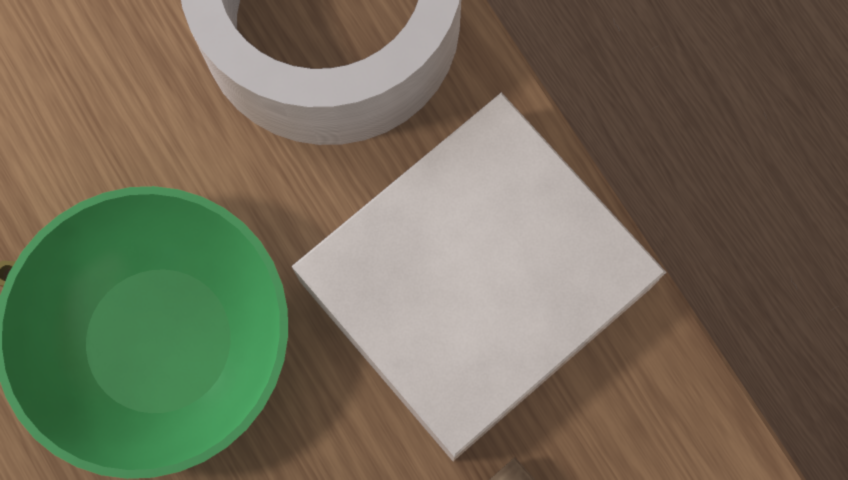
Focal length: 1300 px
Of the two, the spot at <660, 250> and the bowl at <141, 332>, the one nearest the camera is the bowl at <141, 332>.
Of the two, the spot at <839, 357> and the box at <477, 275>, the one nearest the camera is the box at <477, 275>.
The camera is separated from the spot at <330, 108> by 46.9 centimeters.
The distance from the camera to the spot at <191, 445> is 46.7 centimeters.
The spot at <365, 350> appears at a camera distance of 46.2 centimeters.
The estimated distance from the box at <477, 275> to the bowl at <141, 332> is 13.2 centimeters.
